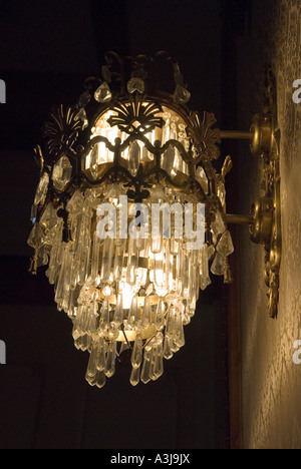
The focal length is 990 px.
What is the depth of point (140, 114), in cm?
127.1
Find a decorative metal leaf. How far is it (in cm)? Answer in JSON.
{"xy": [136, 116], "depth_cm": 127.0}
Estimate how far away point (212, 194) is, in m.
1.253
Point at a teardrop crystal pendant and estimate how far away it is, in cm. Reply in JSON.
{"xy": [61, 172], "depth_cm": 128.4}
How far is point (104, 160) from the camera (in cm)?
128.0
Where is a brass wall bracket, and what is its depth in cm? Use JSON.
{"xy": [270, 188], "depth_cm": 131.4}
